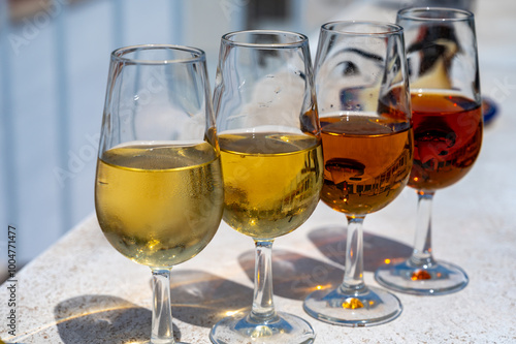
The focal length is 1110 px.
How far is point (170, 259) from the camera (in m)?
0.567
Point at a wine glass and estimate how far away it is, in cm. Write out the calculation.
Pixel: (360, 153)
Opposite edges: (354, 324), (366, 23)
Size in the image = sqrt((366 - 354)**2 + (324 - 23)**2) = 301 px
Physical size ~ 17.2 cm
Distance from the camera = focal length * physical size / size in the image = 1110 * 17.2 / 301 = 63.4 cm
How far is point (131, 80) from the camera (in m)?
0.548
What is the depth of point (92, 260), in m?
0.705
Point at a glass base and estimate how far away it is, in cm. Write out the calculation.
Pixel: (353, 307)
Opposite edges: (303, 305), (401, 308)
Size in the image = sqrt((401 - 303)**2 + (308 - 305)**2) = 98 px
Physical size ~ 5.8 cm
Distance from the camera = focal length * physical size / size in the image = 1110 * 5.8 / 98 = 65.7 cm
